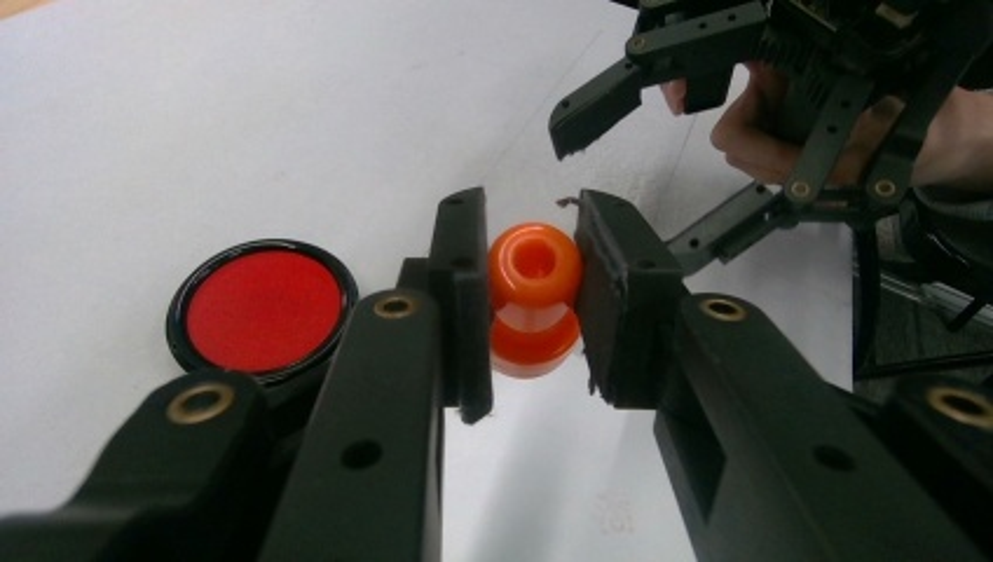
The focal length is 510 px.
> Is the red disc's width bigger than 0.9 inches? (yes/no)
Yes
